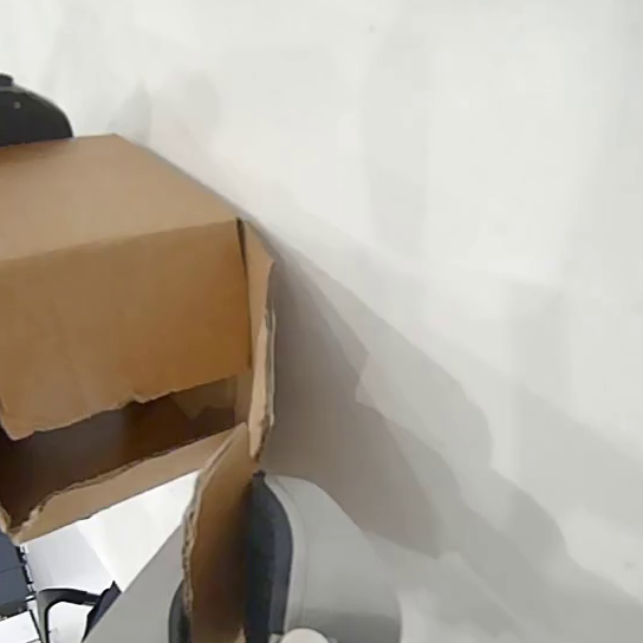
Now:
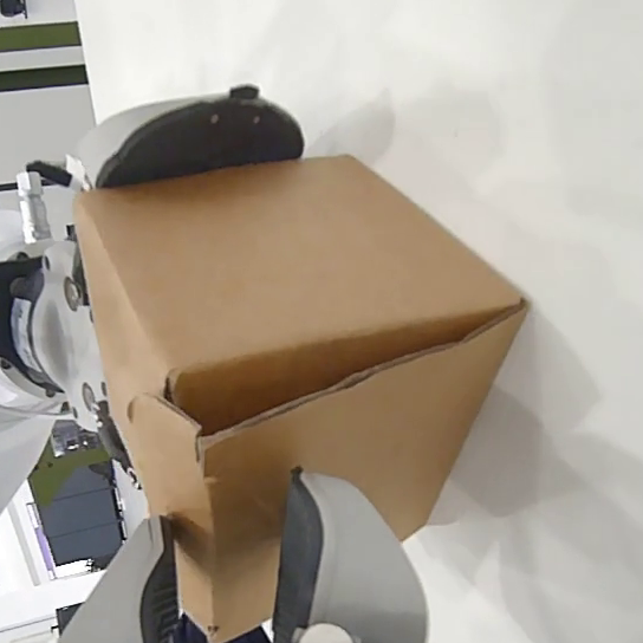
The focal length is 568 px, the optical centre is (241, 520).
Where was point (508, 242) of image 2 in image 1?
[234, 188]
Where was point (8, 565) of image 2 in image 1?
out of view
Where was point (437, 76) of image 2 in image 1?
[170, 59]
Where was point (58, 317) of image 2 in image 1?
out of view
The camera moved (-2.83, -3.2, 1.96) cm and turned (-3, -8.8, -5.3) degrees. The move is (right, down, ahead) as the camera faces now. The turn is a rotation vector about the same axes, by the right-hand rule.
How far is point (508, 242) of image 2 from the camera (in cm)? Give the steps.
In image 1: (234, 188)
Lens distortion: too large to triangulate
Estimated depth ≈ 11.4 cm
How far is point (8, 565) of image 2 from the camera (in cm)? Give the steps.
In image 1: out of view, so can't triangulate
Estimated depth ≈ 605.6 cm
